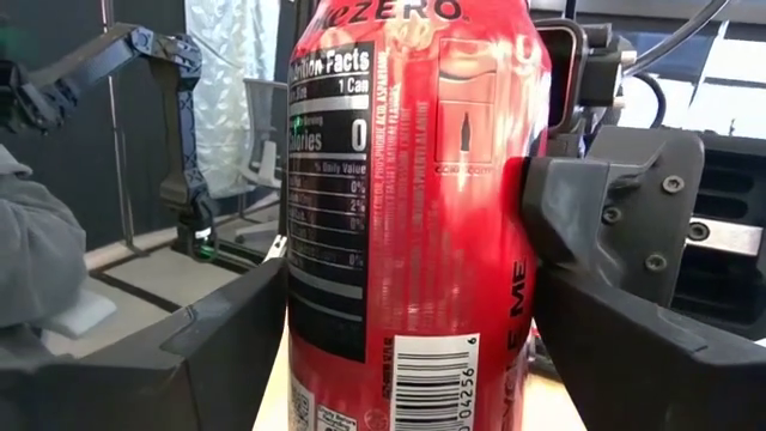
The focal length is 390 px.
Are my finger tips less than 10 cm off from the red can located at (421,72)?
Yes.
